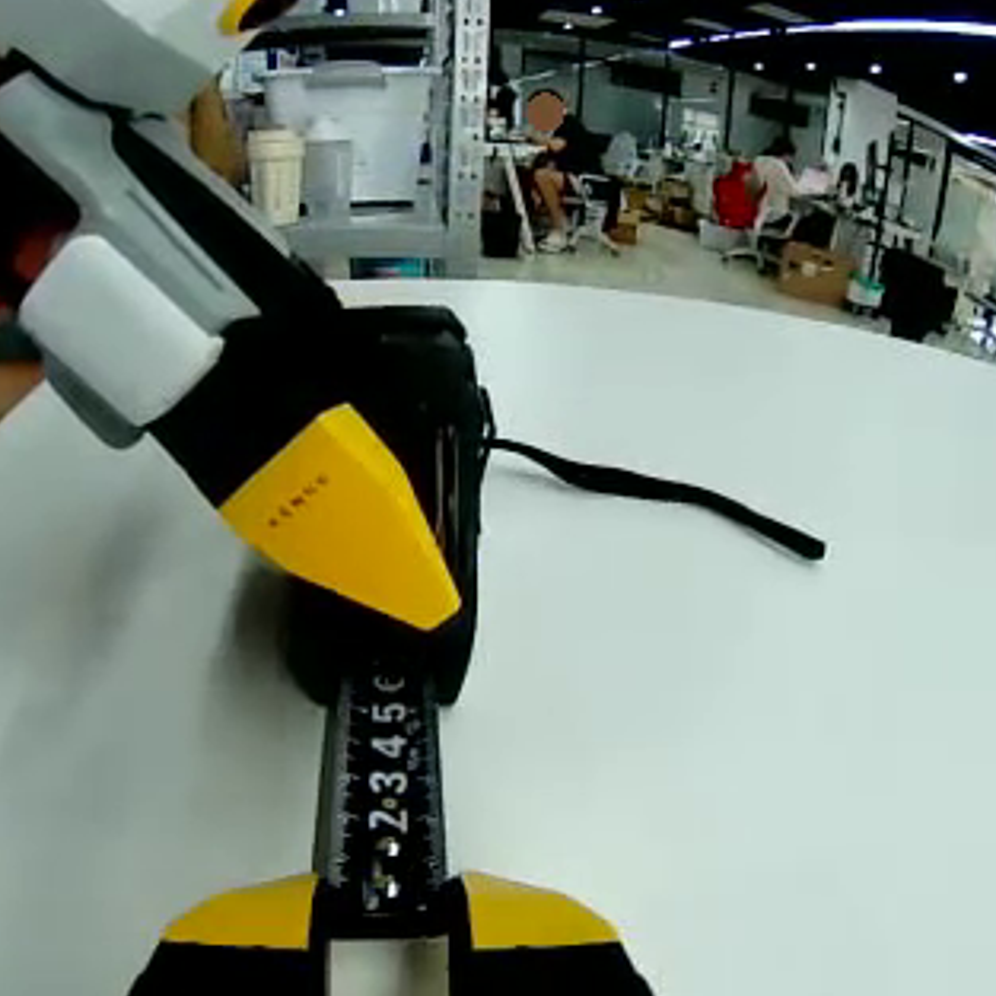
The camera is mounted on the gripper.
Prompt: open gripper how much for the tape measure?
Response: Roughly 0.9 inches.

